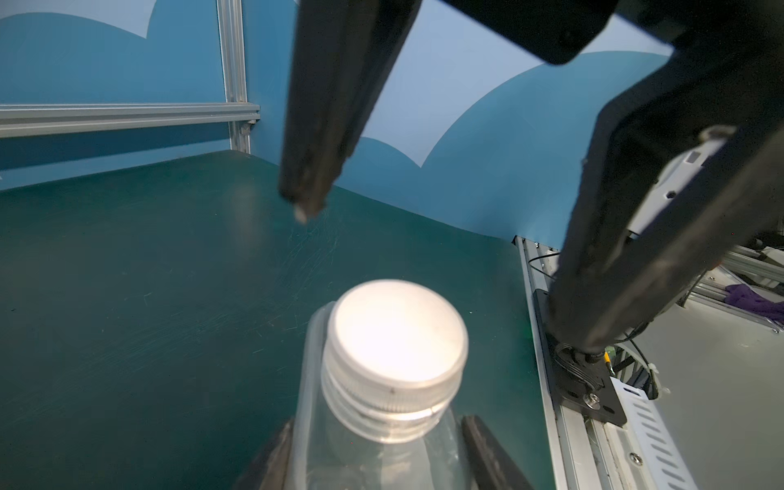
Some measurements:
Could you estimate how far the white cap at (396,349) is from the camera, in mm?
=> 71 mm.
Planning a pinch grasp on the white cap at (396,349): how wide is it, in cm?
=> 3.6 cm.
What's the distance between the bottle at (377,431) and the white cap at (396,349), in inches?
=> 0.8 in.
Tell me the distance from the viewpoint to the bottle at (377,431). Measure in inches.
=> 2.8 in.
